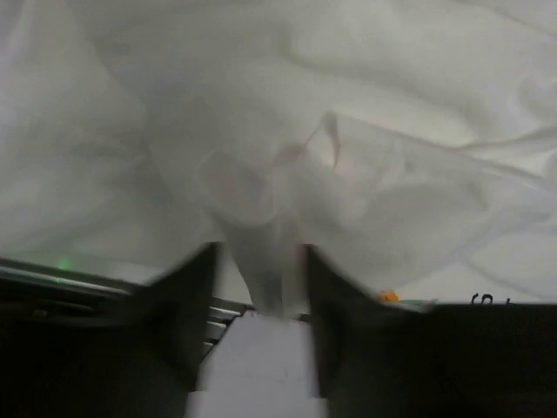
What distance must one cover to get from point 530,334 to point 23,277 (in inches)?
9.74

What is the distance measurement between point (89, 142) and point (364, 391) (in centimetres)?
14.8

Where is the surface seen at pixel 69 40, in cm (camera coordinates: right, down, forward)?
(-7.5, -6.4, 12.6)

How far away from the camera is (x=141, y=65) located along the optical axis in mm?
134

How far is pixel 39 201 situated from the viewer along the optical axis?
6.51 inches

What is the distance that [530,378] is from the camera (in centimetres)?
3.0

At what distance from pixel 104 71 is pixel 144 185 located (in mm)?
55

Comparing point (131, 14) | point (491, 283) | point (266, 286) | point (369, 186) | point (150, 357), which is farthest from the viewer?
point (491, 283)

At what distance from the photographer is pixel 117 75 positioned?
135 millimetres

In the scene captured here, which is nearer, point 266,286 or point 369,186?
point 369,186

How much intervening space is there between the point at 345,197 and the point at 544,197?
0.378ft

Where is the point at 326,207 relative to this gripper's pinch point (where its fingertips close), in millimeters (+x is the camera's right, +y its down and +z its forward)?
(36, -19, 39)

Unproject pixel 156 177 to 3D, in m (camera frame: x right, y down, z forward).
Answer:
(-0.056, -0.017, 0.166)

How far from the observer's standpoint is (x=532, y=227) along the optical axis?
0.209 m

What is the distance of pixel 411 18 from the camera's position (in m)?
0.132

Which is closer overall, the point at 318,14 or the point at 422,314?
the point at 422,314

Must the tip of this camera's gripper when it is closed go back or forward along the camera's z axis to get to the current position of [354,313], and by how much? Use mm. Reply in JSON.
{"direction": "back", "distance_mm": 76}

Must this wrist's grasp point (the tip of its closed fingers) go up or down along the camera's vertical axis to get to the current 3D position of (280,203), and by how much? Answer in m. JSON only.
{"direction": "up", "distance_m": 0.021}

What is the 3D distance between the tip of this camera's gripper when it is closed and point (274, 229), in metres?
0.036

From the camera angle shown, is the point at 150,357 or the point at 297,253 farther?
the point at 297,253

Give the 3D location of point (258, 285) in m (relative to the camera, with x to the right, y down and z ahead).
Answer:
(-0.008, 0.044, 0.206)

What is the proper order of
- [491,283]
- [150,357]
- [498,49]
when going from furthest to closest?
[491,283] > [498,49] > [150,357]

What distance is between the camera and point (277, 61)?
137 millimetres

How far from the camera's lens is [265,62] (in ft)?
0.450

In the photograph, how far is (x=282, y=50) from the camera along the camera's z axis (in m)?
0.135

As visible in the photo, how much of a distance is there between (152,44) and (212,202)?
77mm

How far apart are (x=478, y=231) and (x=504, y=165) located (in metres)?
0.045
